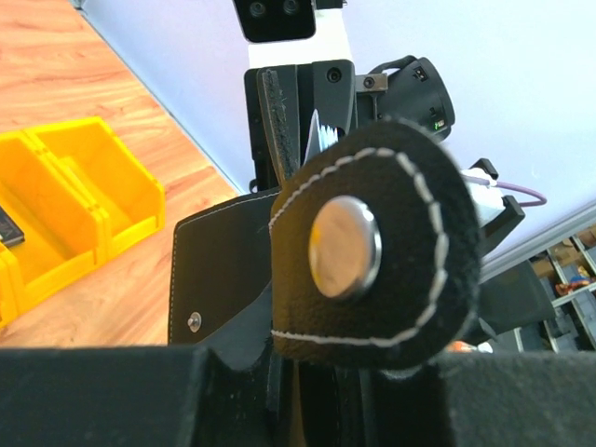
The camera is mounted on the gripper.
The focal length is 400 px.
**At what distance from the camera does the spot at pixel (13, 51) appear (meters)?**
0.655 m.

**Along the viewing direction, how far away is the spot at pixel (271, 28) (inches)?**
8.7 in.

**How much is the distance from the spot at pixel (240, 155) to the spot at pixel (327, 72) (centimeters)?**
75.4 cm.

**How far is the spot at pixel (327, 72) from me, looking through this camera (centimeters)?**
20.6 cm.

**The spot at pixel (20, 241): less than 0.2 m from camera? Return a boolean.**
False

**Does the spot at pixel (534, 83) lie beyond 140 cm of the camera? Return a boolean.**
False

